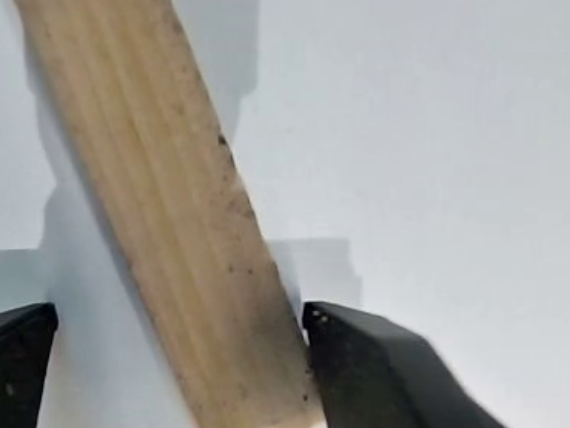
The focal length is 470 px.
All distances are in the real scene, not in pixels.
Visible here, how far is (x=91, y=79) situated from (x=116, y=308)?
47mm

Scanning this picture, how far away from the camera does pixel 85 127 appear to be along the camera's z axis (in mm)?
90

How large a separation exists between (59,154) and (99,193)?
1.5cm

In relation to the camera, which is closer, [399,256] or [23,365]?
[23,365]

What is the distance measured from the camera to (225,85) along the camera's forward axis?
108mm

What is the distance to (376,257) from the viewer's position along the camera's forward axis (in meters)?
0.115

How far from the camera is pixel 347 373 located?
0.263 feet

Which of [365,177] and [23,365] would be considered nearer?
[23,365]

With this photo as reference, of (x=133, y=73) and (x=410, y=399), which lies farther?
(x=133, y=73)

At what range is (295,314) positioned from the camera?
0.099 m

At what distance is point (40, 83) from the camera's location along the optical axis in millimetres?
96

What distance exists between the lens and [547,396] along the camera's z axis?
0.125 m

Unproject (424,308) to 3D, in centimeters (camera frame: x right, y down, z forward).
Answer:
(3.3, 2.3, 11.7)

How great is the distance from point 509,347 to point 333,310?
2.29 inches

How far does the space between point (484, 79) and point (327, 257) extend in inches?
2.20

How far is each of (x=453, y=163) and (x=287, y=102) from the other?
1.67 inches

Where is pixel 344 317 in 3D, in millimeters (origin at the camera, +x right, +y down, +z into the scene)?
(10, 18, 84)

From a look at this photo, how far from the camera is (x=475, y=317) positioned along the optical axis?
12.1 cm

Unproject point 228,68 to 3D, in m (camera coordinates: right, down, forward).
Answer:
(-0.013, -0.032, 0.108)

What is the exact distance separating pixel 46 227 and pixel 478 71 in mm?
105

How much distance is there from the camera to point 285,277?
0.108m
